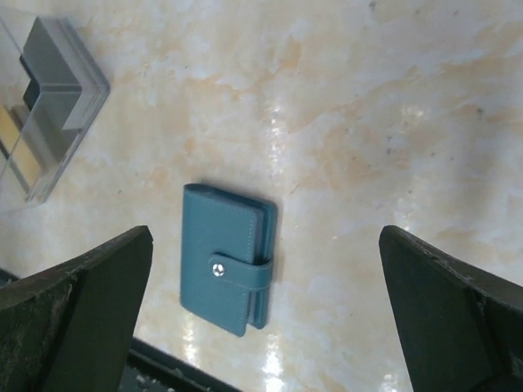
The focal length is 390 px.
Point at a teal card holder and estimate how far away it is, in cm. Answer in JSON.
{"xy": [229, 222], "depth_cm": 28.1}
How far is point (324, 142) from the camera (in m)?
0.249
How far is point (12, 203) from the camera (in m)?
0.457
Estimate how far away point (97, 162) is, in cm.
37.7
